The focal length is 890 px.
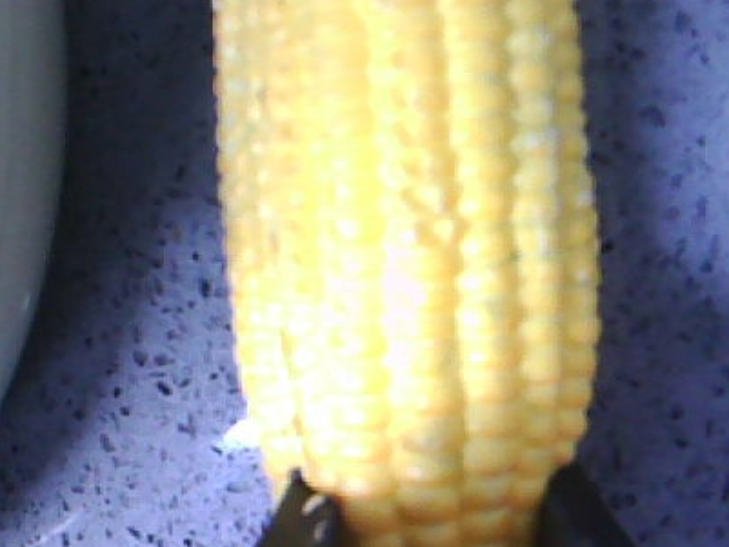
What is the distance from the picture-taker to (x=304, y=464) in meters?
0.10

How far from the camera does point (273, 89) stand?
0.328 ft

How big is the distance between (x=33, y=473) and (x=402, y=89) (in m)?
0.11

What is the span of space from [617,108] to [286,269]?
5.9 centimetres

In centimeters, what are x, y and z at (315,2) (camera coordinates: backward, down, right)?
(-9.6, -2.9, -0.5)

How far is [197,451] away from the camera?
151 millimetres

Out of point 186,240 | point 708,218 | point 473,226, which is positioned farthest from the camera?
point 186,240

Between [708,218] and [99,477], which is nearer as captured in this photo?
[708,218]

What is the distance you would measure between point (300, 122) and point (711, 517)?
0.08m

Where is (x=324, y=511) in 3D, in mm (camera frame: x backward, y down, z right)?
(-97, 26, -4)

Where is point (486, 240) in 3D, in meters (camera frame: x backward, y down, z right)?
(-0.091, -0.003, 0.013)

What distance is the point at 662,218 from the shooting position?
127 millimetres

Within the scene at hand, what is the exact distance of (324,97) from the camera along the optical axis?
0.312 ft

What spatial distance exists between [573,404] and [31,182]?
8.6cm

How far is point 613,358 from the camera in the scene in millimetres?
129

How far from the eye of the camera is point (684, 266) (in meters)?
0.13

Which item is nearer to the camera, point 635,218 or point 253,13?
point 253,13

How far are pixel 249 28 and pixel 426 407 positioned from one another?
0.156 feet

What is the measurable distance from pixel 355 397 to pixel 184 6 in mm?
83

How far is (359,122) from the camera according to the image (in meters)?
0.09

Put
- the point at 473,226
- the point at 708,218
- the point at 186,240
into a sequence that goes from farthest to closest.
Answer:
the point at 186,240 > the point at 708,218 > the point at 473,226

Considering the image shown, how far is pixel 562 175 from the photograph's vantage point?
0.313ft
